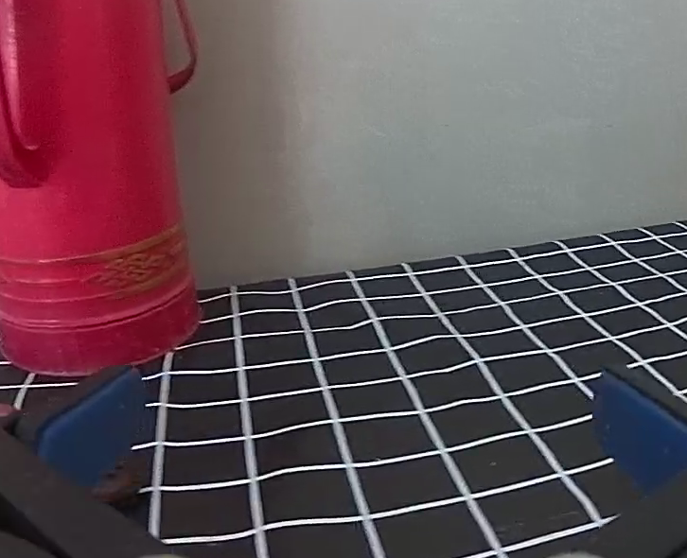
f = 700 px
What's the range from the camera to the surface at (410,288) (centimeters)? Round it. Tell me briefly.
The surface at (410,288) is at a depth of 52 centimeters.

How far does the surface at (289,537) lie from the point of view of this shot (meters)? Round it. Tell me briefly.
Looking through the camera, the surface at (289,537) is about 0.28 meters away.

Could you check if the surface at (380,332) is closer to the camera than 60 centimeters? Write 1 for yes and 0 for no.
1

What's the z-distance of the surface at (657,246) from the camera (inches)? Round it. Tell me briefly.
The depth of the surface at (657,246) is 22 inches.

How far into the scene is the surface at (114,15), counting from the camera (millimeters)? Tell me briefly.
Measured from the camera, the surface at (114,15) is 372 millimeters away.

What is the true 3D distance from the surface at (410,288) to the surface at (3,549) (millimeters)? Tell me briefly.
The Euclidean distance from the surface at (410,288) to the surface at (3,549) measures 472 millimeters.

